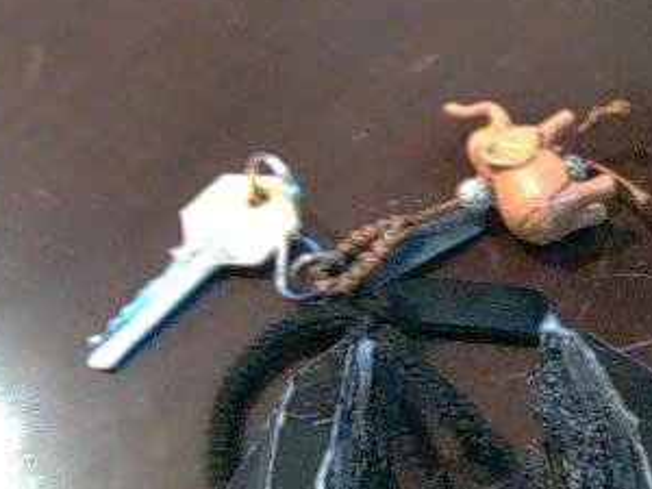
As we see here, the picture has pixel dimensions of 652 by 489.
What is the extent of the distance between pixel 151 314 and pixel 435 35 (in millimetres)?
87

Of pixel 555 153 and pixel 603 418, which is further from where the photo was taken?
pixel 555 153

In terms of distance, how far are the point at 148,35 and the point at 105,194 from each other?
0.143 ft

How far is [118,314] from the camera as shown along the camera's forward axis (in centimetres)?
15.8

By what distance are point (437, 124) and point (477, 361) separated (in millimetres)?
51

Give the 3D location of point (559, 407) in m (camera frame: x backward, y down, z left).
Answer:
(-0.097, 0.018, -0.026)

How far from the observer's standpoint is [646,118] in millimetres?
182

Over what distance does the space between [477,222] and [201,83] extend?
0.214ft

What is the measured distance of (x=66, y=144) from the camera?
0.595ft

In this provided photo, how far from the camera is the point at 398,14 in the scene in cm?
19.7

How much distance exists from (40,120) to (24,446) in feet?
0.234

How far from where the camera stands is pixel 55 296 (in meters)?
0.161

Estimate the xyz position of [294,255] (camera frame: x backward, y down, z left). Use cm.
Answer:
(-17.0, 0.2, 0.6)

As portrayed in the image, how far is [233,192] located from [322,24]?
0.050m

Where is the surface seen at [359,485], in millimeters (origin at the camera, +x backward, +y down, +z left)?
(-84, 23, -3)

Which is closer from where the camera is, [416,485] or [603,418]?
[603,418]

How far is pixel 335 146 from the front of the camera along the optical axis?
17.8 cm

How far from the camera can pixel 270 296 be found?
0.528ft

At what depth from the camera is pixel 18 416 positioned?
14.9 cm

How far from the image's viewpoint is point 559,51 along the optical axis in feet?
0.627

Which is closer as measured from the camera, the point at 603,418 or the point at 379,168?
the point at 603,418
